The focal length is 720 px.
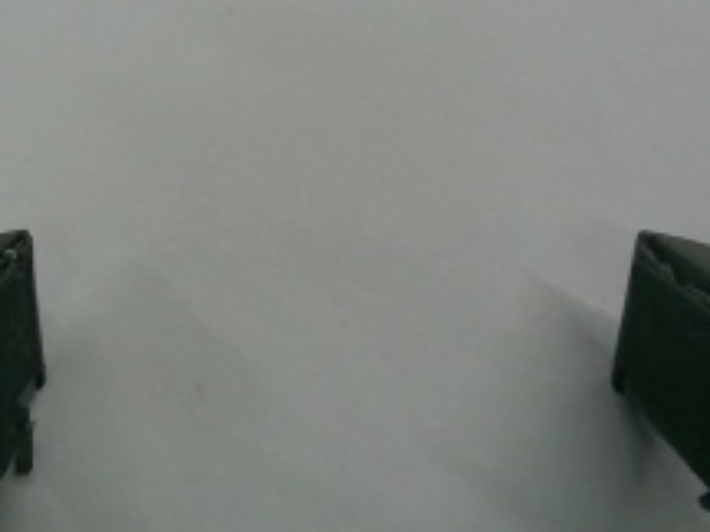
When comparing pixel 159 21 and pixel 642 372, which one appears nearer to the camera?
pixel 642 372

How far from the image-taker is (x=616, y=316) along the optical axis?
0.367 ft

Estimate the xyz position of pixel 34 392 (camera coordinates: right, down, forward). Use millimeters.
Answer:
(-44, 17, 94)

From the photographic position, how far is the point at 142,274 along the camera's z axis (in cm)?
10.6

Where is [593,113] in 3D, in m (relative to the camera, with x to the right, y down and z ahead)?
(0.041, -0.027, 0.130)

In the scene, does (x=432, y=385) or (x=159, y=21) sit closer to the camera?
(x=432, y=385)

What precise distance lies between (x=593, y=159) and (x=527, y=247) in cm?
2.2

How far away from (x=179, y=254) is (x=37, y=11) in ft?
0.195

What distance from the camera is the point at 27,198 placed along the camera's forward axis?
0.357 ft

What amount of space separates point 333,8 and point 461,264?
2.24 inches

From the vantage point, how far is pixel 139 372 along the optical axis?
99 millimetres

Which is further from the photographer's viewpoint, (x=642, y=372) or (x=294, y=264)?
(x=294, y=264)

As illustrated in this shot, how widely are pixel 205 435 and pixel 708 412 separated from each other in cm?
5.9

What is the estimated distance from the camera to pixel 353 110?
0.124 metres

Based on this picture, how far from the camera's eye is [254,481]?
0.312ft

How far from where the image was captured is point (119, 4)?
0.129m

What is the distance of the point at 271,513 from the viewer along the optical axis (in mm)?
93

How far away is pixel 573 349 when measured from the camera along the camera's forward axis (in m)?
0.109

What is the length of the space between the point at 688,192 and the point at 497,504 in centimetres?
6.2

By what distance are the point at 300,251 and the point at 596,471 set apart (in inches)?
2.01

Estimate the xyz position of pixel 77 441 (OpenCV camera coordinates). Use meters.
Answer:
(-0.038, 0.024, 0.094)
